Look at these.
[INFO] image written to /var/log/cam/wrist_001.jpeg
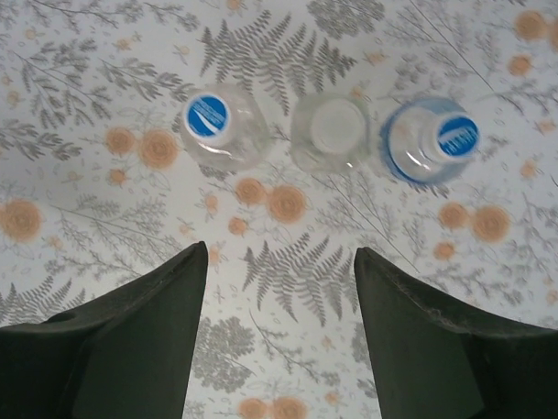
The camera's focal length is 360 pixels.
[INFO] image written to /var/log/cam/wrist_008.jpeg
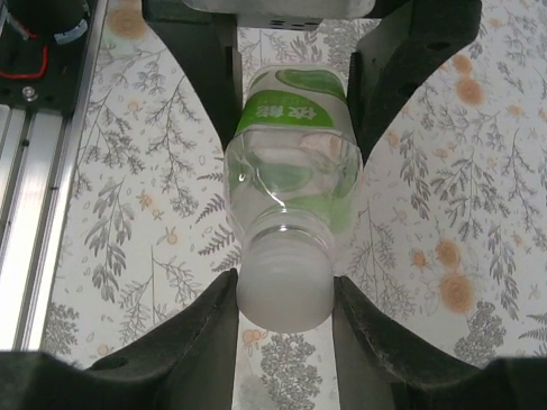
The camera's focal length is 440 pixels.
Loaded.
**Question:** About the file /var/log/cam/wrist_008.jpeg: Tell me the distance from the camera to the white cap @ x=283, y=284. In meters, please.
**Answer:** 0.135

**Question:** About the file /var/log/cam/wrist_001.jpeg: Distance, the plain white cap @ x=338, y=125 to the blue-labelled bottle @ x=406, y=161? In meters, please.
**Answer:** 0.071

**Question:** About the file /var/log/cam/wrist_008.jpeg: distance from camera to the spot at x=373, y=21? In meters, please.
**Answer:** 0.550

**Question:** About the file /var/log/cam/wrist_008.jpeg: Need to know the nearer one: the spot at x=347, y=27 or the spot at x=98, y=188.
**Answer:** spot at x=98, y=188

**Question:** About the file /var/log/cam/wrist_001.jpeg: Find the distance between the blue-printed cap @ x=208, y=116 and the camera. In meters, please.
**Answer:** 0.215

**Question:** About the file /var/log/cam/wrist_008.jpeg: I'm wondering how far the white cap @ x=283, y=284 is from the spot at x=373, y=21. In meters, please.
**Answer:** 0.500

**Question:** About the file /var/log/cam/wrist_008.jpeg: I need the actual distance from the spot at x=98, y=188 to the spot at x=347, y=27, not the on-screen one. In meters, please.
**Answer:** 0.344

